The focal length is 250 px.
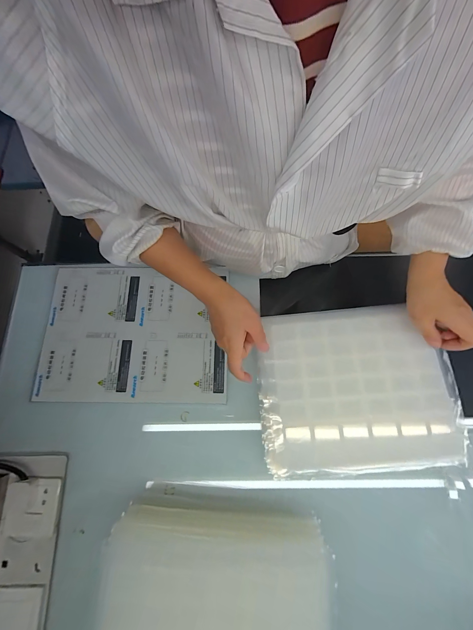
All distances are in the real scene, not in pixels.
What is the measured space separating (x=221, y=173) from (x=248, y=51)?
0.276 ft

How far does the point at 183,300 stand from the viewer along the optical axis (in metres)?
0.512

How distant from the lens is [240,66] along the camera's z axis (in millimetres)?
140

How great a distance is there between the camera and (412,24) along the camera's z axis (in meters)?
0.110

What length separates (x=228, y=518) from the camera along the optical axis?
1.276 feet

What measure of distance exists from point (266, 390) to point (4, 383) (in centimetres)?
50.4

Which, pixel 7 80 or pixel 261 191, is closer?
pixel 7 80

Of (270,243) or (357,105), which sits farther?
(270,243)

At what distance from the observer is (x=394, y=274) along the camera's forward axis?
554 mm

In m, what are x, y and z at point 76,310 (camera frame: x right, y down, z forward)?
(-0.330, -0.009, 0.519)

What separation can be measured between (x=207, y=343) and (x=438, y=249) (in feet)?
1.262

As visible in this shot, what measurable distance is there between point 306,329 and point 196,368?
21.5 cm

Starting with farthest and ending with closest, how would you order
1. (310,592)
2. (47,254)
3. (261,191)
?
1. (47,254)
2. (310,592)
3. (261,191)

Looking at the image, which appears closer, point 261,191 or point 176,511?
point 261,191

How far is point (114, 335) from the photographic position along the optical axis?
50.3cm

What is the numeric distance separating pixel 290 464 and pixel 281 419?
2.56 inches

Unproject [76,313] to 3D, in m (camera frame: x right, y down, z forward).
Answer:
(-0.328, -0.003, 0.518)

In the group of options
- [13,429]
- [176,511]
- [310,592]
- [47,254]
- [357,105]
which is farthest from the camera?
[47,254]

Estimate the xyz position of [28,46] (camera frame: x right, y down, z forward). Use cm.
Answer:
(-11.4, -14.6, 13.8)

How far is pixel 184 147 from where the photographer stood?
0.632 ft

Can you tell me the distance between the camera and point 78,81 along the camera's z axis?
154 millimetres

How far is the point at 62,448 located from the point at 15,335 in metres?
0.248

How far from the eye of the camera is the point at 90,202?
288 millimetres
